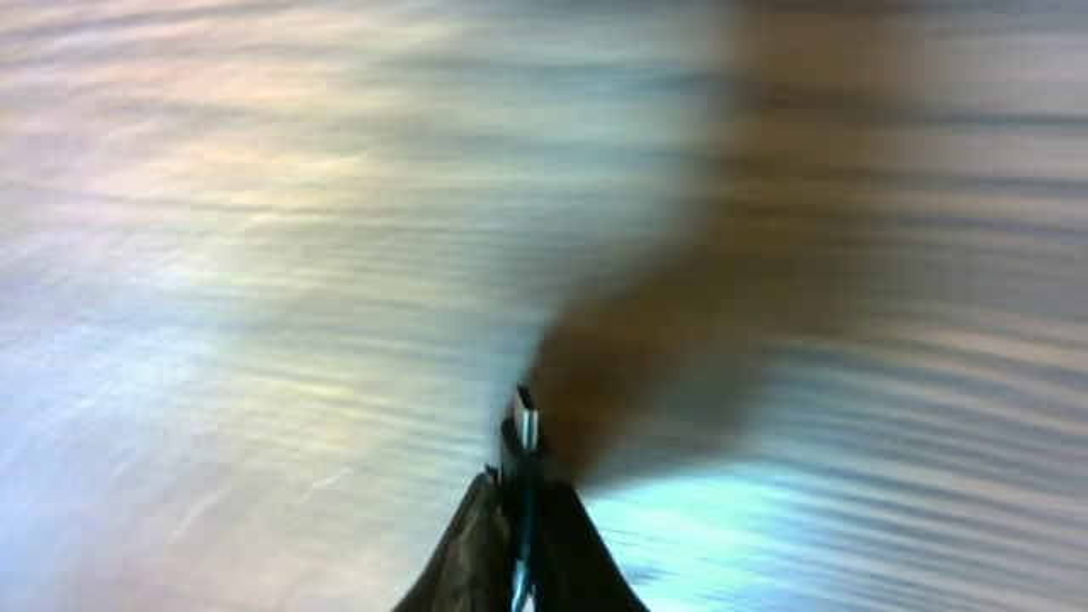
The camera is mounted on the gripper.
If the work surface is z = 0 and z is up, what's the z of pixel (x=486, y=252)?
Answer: 0 mm.
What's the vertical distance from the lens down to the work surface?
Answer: 73 mm.
